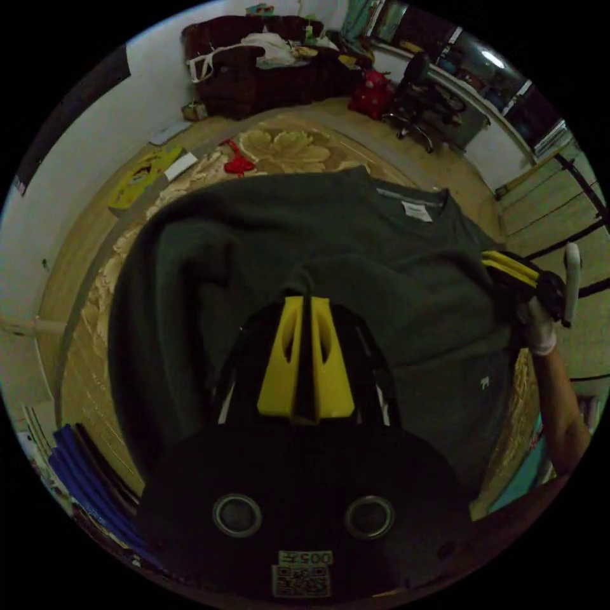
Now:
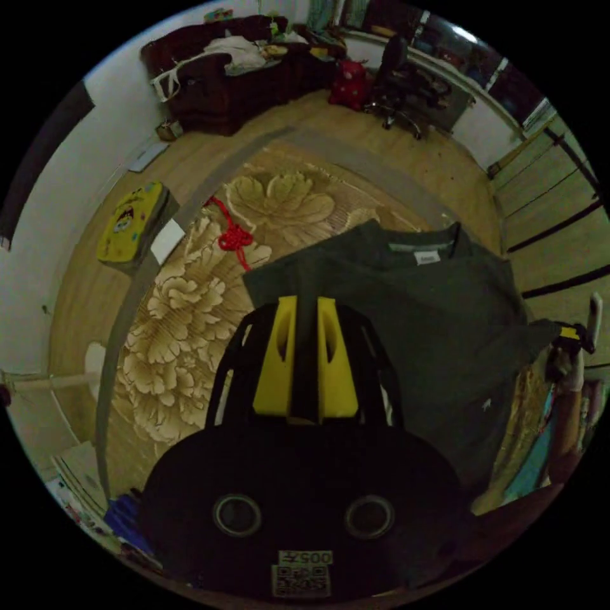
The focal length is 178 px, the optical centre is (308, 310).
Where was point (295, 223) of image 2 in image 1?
[293, 161]
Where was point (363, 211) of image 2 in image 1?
[356, 162]
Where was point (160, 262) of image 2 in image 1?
[169, 179]
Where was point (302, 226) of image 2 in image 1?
[298, 163]
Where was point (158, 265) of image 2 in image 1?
[167, 181]
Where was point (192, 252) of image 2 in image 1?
[199, 173]
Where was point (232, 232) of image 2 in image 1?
[238, 161]
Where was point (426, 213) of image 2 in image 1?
[416, 179]
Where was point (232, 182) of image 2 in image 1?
[246, 132]
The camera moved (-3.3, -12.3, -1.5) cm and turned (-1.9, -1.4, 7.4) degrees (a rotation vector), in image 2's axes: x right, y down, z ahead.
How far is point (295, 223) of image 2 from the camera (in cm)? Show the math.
Same point in image 1: (293, 161)
Lens distortion: too large to triangulate
Estimated depth ≈ 24.0 cm
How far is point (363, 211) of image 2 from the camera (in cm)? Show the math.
Same point in image 1: (356, 162)
Lens distortion: too large to triangulate
Estimated depth ≈ 25.3 cm
